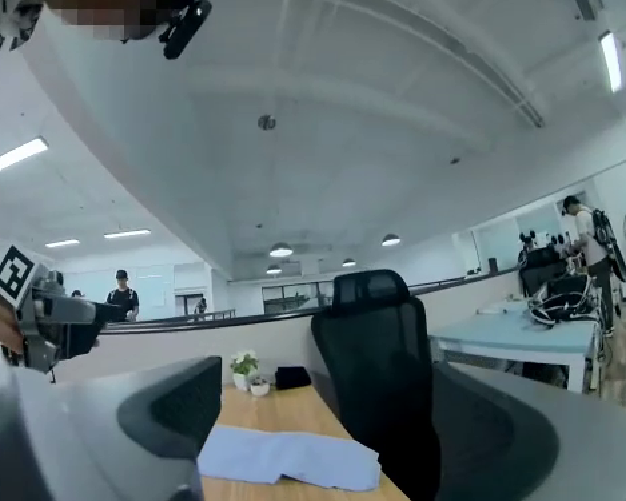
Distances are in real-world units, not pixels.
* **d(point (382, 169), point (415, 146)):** 799 mm.
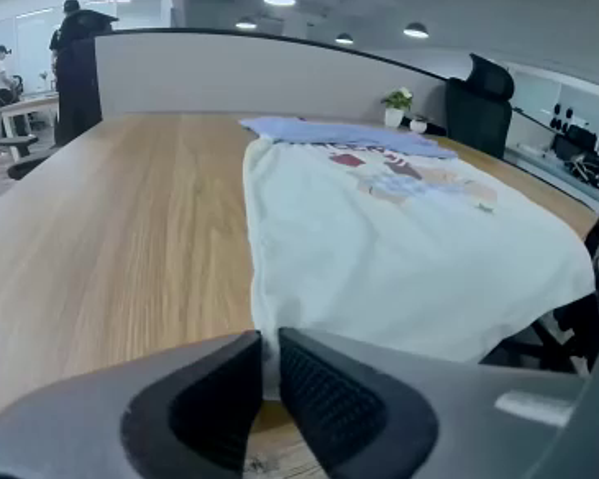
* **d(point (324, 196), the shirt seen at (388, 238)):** 85 mm.
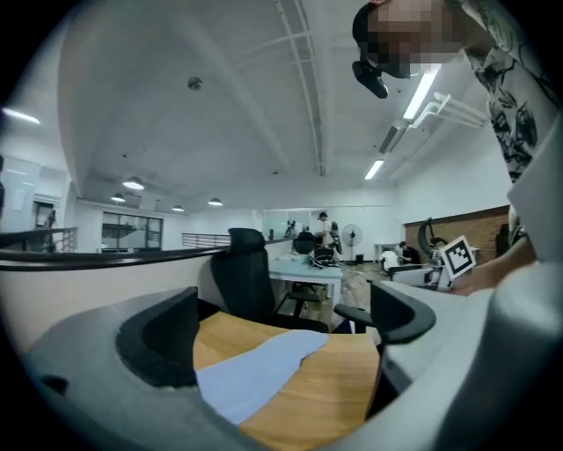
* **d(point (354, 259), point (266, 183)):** 4550 mm.
